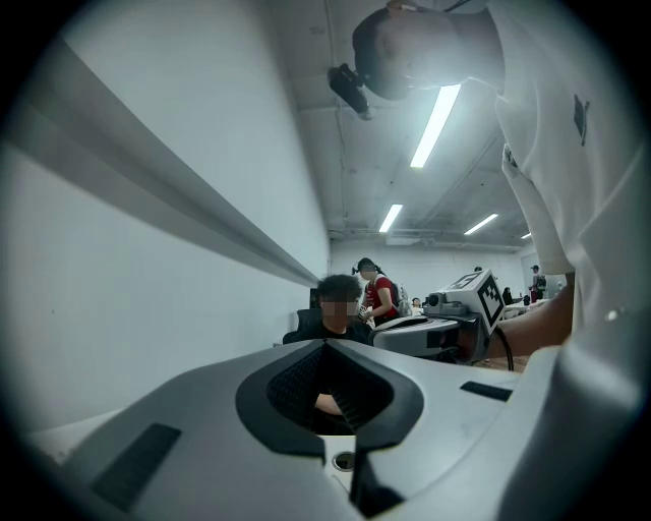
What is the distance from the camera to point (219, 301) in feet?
2.073

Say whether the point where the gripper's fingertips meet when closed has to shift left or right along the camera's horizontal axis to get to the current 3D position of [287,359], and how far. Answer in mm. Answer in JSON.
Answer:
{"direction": "left", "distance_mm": 29}

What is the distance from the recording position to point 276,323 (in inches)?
47.98

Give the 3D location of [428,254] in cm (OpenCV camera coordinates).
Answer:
(309.2, -12.1, 410.7)

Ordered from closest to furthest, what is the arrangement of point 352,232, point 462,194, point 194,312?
1. point 194,312
2. point 462,194
3. point 352,232

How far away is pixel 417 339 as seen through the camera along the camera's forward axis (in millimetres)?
139

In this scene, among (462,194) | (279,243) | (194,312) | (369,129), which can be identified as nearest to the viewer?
(194,312)

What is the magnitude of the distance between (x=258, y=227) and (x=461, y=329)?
813 mm

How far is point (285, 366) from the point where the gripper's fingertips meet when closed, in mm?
52

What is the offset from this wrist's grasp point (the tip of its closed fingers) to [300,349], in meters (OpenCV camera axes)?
(-0.024, 0.005, -0.021)

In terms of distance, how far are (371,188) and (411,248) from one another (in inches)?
98.72

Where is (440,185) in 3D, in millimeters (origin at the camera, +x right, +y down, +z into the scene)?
(2218, -1412, 2385)

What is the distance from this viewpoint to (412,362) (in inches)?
2.56

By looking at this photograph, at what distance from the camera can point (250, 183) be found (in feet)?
2.119

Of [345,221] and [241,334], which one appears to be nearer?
[241,334]

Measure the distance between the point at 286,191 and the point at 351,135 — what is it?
141.6cm

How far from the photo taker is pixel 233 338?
692mm

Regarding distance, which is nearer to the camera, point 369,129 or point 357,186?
point 369,129

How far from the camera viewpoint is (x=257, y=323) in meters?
0.948

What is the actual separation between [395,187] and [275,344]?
308.8 centimetres

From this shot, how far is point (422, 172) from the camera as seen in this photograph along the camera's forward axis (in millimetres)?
2190

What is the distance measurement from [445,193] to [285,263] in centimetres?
336.4

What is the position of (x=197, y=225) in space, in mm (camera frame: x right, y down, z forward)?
(-525, -138, 518)

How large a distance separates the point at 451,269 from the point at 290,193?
16.157 feet

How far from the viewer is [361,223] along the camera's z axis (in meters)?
3.837

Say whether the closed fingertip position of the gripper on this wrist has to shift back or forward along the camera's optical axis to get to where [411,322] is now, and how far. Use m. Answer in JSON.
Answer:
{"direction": "forward", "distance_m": 0.093}

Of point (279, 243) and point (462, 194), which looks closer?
point (279, 243)
